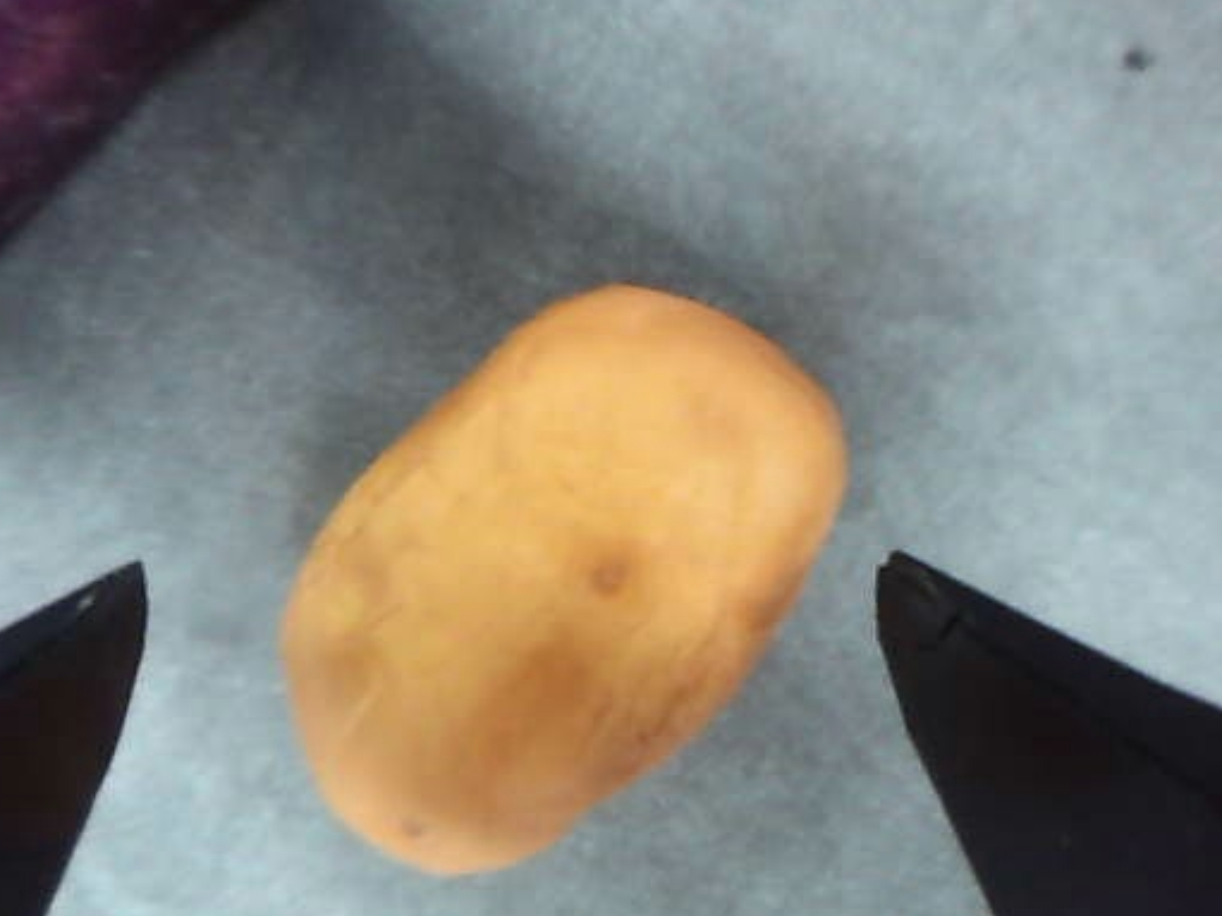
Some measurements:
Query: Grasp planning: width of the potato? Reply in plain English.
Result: About 5.3 cm across.
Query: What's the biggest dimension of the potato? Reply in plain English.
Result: 8.8 cm, roughly.
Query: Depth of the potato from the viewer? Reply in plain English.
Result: Close to 13.2 cm.
